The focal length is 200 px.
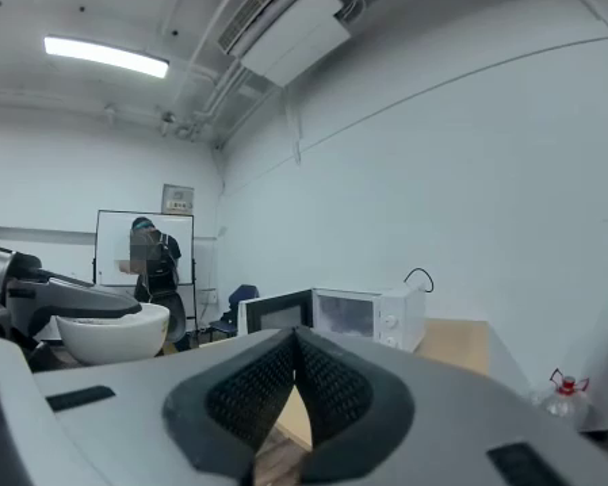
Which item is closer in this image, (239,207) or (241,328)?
(241,328)

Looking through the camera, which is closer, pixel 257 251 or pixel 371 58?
pixel 371 58

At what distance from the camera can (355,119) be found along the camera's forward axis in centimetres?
134.4

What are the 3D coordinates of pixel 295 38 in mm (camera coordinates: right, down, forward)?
(-55, -1558, 1131)

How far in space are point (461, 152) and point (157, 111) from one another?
3213mm

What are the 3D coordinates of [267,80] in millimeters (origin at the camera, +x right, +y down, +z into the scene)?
(-427, -1899, 1953)

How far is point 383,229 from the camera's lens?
4.030 feet

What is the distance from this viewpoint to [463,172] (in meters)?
0.880

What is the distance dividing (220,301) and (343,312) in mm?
2477

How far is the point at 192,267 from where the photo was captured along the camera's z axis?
7.420 feet

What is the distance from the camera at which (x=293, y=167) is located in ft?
5.939

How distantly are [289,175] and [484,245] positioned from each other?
1597 mm

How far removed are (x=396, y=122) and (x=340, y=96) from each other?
0.596m

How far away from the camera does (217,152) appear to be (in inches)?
113.73

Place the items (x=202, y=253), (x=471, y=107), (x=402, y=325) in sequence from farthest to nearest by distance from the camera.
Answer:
(x=202, y=253)
(x=471, y=107)
(x=402, y=325)

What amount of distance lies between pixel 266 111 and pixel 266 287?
206.3 centimetres

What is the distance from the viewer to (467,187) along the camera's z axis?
2.865ft

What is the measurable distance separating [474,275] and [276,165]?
187.0 centimetres

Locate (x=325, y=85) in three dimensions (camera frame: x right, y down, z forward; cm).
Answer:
(20.3, -141.0, 153.4)

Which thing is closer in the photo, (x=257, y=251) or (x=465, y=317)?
(x=465, y=317)

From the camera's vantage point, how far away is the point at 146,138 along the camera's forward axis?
7.196 ft

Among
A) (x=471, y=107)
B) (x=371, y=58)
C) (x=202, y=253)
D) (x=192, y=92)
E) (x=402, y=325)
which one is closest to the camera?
(x=402, y=325)

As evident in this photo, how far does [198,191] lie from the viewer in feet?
8.827
